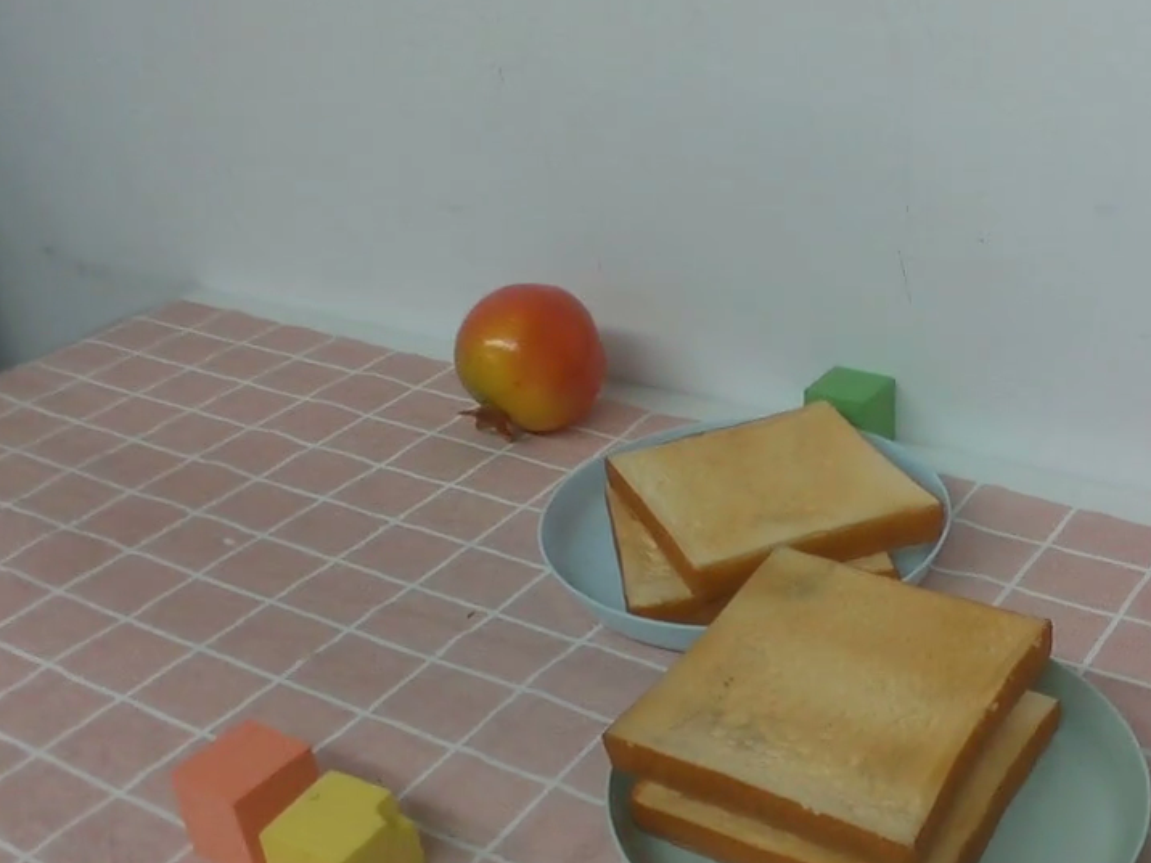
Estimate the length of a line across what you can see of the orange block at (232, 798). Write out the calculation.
Actual size ≈ 5.0 cm
Edge pixels: (204, 856), (269, 728)
Apparent size = sqrt((269 - 204)^2 + (856 - 728)^2) = 144 px
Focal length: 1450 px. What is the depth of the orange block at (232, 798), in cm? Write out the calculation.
Distance = focal length * actual size / apparent size = 1450 * 5.0 / 144 = 50.3 cm
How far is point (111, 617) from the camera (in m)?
0.666
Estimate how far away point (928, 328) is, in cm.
71.7
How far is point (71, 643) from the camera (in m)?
0.652
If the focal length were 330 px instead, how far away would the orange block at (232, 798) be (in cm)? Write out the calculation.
Distance = focal length * actual size / apparent size = 330 * 5.0 / 144 = 11.5 cm
